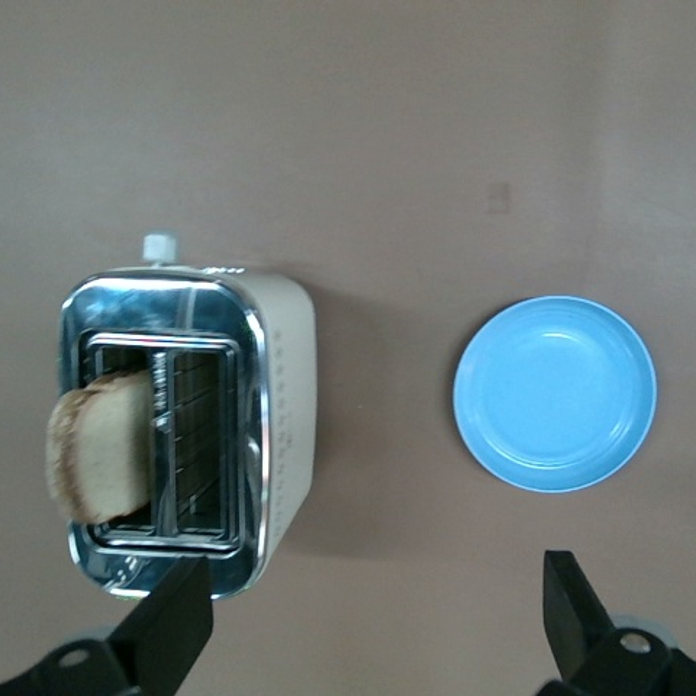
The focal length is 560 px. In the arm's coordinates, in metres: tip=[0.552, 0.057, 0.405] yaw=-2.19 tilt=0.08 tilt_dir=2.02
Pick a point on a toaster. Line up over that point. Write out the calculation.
Toaster: at (224, 337)
Where the gripper would land: (421, 352)
Offset right in the picture ≈ -0.131 m
Offset up in the picture ≈ 0.041 m
Picture right, in the arm's axes = (cos(yaw), sin(yaw)) = (cos(-2.19), sin(-2.19)) = (-0.580, -0.814)
Picture up, in the arm's axes = (-sin(yaw), cos(yaw)) = (0.814, -0.580)
Move = offset right × picture right + offset up × picture up = -0.131 × (-0.580, -0.814) + 0.041 × (0.814, -0.580) = (0.109, 0.083) m
Target = tip + move = (0.552, 0.057) + (0.109, 0.083) = (0.661, 0.140) m
Length of the move = √(0.109² + 0.083²) = 0.137 m
Lined up before moving (within 0.02 m)? 0.137 ≥ 0.02, so no
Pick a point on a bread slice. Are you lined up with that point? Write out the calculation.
Bread slice: at (97, 470)
Where the gripper would land: (421, 352)
Offset right in the picture ≈ -0.213 m
Offset up in the picture ≈ -0.045 m
Picture right, in the arm's axes = (cos(yaw), sin(yaw)) = (cos(-2.19), sin(-2.19)) = (-0.580, -0.814)
Picture up, in the arm's axes = (-sin(yaw), cos(yaw)) = (0.814, -0.580)
Move = offset right × picture right + offset up × picture up = -0.213 × (-0.580, -0.814) + (-0.045) × (0.814, -0.580) = (0.087, 0.199) m
Target = tip + move = (0.552, 0.057) + (0.087, 0.199) = (0.639, 0.256) m
Length of the move = √(0.087² + 0.199²) = 0.217 m
Lined up (within 0.02 m)? 0.217 ≥ 0.02, so no
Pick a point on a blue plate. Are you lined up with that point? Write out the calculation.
Blue plate: at (554, 384)
Where the gripper would land: (421, 352)
Offset right in the picture ≈ 0.135 m
Offset up in the picture ≈ -0.035 m
Picture right, in the arm's axes = (cos(yaw), sin(yaw)) = (cos(-2.19), sin(-2.19)) = (-0.580, -0.814)
Picture up, in the arm's axes = (-sin(yaw), cos(yaw)) = (0.814, -0.580)
Move = offset right × picture right + offset up × picture up = 0.135 × (-0.580, -0.814) + (-0.035) × (0.814, -0.580) = (-0.107, -0.090) m
Target = tip + move = (0.552, 0.057) + (-0.107, -0.090) = (0.445, -0.033) m
Length of the move = √((-0.107)² + (-0.090)²) = 0.140 m
Lined up (within 0.02 m)? 0.140 ≥ 0.02, so no
